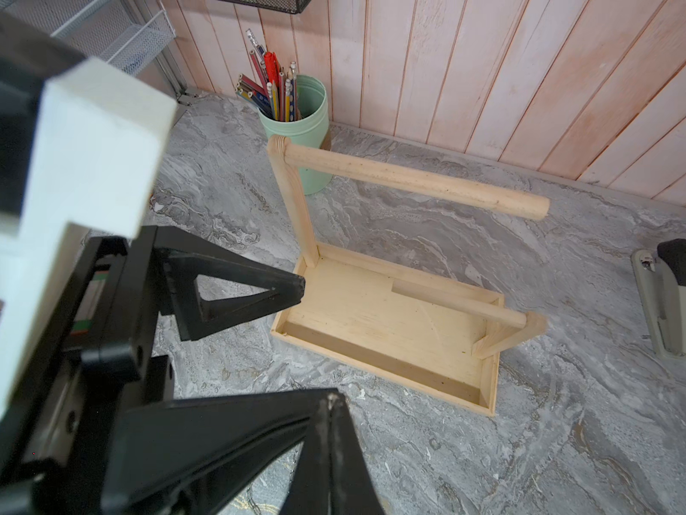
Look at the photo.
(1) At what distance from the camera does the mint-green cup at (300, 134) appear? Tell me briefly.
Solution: Estimated at 16.7 inches.
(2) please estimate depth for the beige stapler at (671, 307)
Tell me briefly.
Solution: Roughly 15.9 inches from the viewpoint.
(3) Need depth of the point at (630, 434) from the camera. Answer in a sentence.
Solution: I'd say 14.8 inches.
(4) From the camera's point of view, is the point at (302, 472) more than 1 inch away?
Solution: yes
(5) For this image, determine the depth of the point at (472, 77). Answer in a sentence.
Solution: Its depth is about 18.6 inches.
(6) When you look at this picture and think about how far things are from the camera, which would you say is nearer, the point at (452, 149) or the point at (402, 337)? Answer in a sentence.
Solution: It looks like the point at (402, 337) is nearer.
